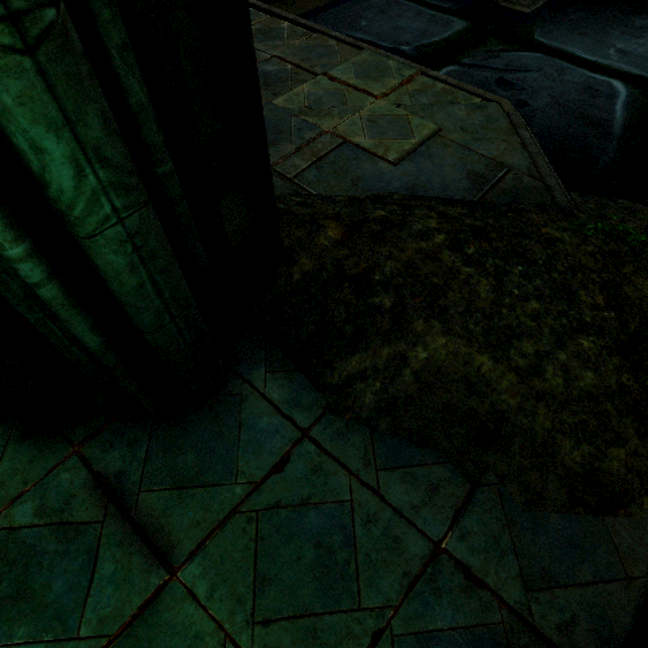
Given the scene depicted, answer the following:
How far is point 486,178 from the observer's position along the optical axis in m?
3.67

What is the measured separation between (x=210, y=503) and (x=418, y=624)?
1.05 meters

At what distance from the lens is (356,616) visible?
5.98 feet

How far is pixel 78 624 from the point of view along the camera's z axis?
1.83m

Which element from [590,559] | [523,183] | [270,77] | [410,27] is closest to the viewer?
[590,559]

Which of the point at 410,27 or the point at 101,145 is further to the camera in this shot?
the point at 410,27

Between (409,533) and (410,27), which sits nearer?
(409,533)

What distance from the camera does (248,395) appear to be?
2389 millimetres

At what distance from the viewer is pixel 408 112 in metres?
4.26

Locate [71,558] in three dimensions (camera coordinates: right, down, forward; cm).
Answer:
(-108, 101, 196)

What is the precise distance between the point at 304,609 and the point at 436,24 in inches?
286

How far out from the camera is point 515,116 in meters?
4.17

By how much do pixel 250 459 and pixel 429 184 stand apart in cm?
267

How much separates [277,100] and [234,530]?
13.2 ft

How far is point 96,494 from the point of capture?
2.11m

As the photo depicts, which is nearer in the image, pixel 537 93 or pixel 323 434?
pixel 323 434

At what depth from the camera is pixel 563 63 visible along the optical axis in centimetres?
547

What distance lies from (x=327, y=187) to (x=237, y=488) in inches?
98.3

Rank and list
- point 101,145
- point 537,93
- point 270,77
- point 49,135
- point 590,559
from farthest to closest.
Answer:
point 537,93
point 270,77
point 590,559
point 101,145
point 49,135

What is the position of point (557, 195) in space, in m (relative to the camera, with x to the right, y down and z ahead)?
(1.98, -1.09, 3.50)

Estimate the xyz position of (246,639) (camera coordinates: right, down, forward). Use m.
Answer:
(-0.31, 1.27, 1.80)

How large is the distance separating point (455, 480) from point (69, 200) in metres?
1.95

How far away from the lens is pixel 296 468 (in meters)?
2.16
